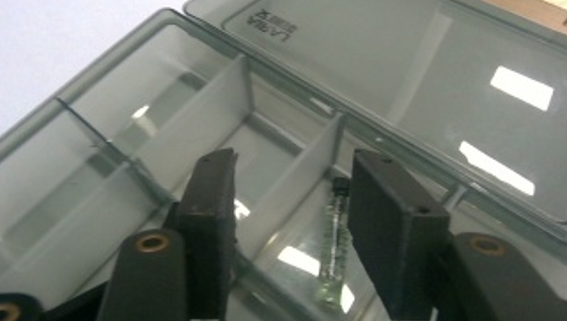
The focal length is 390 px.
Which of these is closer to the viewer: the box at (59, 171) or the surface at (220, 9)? the box at (59, 171)
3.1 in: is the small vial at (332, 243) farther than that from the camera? yes
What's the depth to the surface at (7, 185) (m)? 0.153 m
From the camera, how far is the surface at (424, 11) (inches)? 8.8 in
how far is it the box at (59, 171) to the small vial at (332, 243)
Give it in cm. 12.9 cm
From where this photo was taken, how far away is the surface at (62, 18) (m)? 0.232 m
